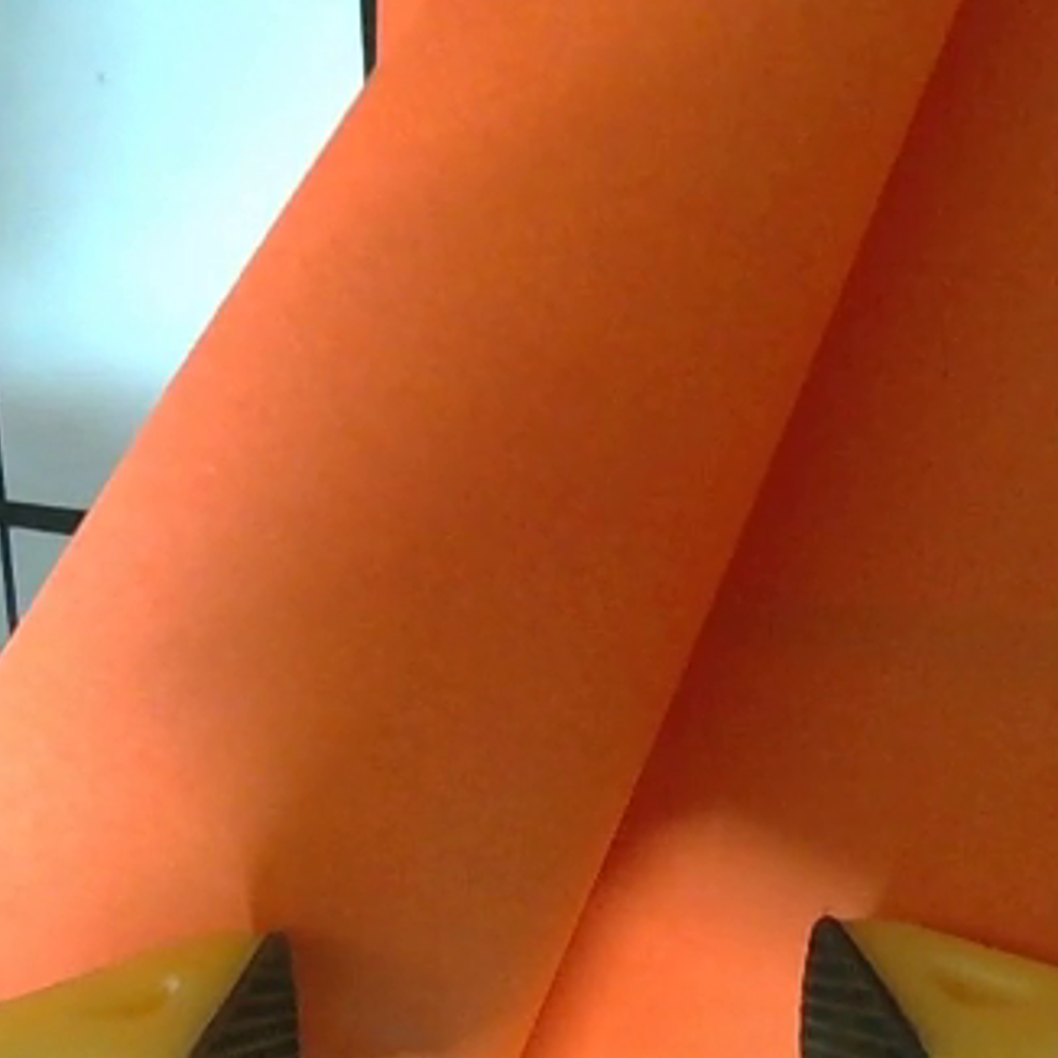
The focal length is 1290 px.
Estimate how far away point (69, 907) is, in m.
0.094
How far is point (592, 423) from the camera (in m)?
0.081
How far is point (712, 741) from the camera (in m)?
0.103
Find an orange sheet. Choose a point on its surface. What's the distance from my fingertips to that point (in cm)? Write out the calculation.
Where the fingertips would meet: at (553, 993), depth ≈ 9.3 cm
Orange sheet: at (335, 686), depth ≈ 8.6 cm
Ahead = object depth - fingertip depth = 8.6 - 9.3 = -0.7 cm
Right of the fingertips ≈ -1.5 cm
Down from the fingertips ≈ -2.3 cm
Distance = √(ahead² + right² + down²) = √((-0.7)² + (-1.5)² + (-2.3)²) = 2.8 cm
